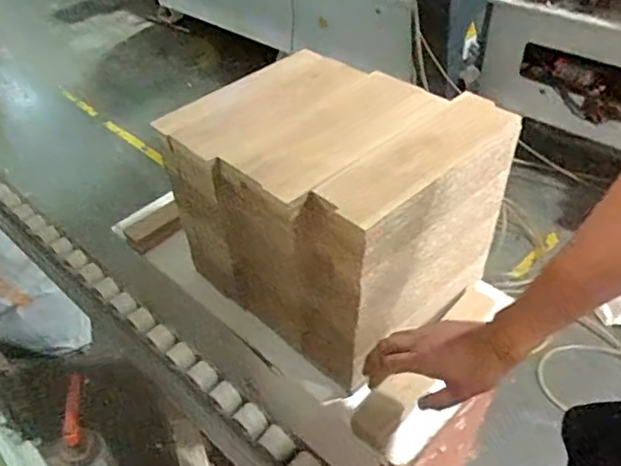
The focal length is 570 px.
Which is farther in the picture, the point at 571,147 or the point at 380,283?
the point at 571,147

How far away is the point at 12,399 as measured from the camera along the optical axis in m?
1.624

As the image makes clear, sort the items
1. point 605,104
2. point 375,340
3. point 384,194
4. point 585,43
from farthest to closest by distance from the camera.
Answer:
point 605,104 > point 585,43 > point 375,340 > point 384,194

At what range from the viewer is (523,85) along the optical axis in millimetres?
2273

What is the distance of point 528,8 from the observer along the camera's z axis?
214.9 centimetres

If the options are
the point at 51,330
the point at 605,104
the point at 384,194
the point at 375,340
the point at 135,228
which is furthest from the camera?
the point at 605,104

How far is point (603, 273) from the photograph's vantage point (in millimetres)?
558

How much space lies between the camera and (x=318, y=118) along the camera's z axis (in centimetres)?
77.6

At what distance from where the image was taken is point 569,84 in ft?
7.491

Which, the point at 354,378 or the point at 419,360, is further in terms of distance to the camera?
the point at 354,378

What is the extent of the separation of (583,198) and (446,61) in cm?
73.7

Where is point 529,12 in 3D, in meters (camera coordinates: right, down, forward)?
(0.799, -0.809, 2.154)

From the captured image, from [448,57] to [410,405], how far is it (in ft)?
5.898

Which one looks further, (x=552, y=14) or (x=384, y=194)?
(x=552, y=14)

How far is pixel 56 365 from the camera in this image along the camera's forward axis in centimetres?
177.0

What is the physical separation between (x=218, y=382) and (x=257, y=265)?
19.7 cm

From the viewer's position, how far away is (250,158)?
0.723 metres

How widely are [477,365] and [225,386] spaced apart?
28.7cm

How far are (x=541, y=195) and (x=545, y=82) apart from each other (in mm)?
439

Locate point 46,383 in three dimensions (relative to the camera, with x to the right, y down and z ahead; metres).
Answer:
(-0.815, 0.463, 1.720)

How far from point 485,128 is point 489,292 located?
11.07 inches

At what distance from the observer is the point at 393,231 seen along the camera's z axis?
2.183 ft

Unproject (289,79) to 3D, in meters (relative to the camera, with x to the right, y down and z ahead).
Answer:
(-0.032, -0.229, 0.856)
